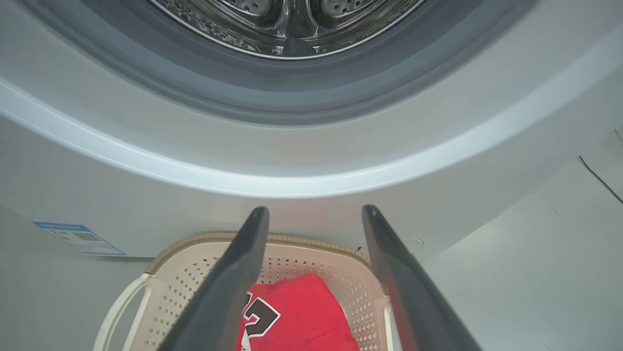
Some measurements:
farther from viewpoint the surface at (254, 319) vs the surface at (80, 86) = surface at (254, 319)
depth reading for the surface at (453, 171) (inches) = 8.9
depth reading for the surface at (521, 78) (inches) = 6.6
